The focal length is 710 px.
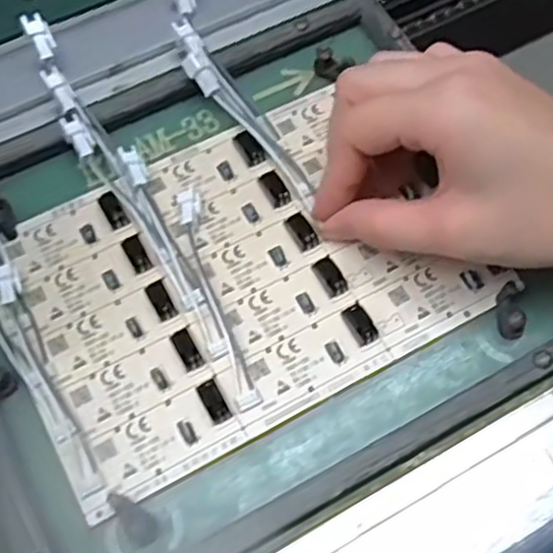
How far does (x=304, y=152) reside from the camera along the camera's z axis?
12.79 inches

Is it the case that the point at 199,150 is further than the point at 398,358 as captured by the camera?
Yes

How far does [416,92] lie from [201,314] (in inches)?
4.66

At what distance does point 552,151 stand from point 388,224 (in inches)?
2.52

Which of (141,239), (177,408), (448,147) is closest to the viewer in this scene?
(448,147)

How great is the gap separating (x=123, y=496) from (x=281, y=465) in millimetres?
59

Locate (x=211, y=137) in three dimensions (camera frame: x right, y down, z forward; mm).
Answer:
(-29, -63, 328)

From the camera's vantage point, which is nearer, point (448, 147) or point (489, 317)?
point (448, 147)

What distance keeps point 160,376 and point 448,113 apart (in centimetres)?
14.5

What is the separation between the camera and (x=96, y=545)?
0.26 metres

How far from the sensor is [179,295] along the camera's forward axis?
11.47 inches

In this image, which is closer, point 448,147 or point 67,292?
point 448,147

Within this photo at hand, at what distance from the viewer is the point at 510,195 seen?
9.53 inches

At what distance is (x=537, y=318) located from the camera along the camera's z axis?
28.6cm

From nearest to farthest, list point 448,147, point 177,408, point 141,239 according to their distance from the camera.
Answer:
point 448,147
point 177,408
point 141,239

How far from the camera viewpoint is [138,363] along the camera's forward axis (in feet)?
0.93

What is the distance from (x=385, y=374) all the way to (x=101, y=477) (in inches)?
4.51

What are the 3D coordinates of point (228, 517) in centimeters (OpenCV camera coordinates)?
(-1.7, 8.8, 25.7)

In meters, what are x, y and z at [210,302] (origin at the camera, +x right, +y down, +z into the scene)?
(-0.027, 0.011, 0.288)

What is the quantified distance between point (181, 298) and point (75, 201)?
0.07m

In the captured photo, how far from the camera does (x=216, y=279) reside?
0.30m

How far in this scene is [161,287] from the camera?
0.963ft

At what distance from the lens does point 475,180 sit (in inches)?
9.52
